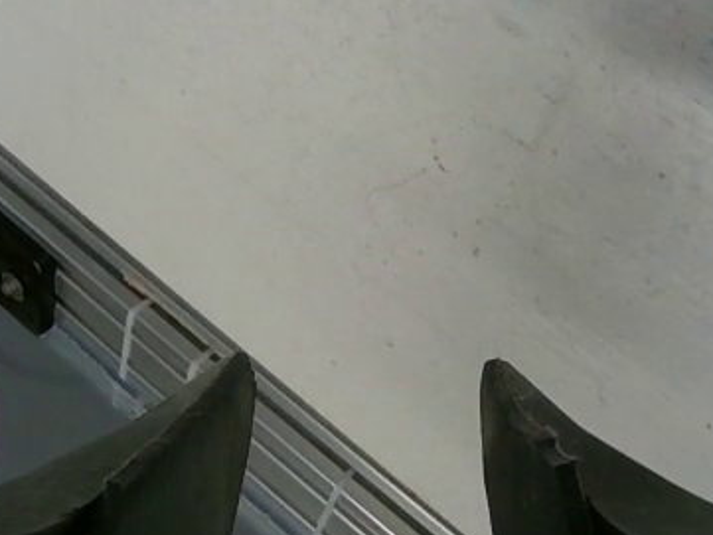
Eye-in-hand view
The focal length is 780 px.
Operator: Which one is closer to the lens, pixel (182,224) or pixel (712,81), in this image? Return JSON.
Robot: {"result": "pixel (712,81)"}
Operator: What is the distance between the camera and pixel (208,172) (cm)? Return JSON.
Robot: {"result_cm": 33.7}
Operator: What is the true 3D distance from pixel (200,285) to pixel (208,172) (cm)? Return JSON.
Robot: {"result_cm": 6.6}
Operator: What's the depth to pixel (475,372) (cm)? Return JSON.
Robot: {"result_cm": 29.7}
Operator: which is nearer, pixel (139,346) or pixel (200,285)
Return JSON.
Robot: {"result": "pixel (200,285)"}
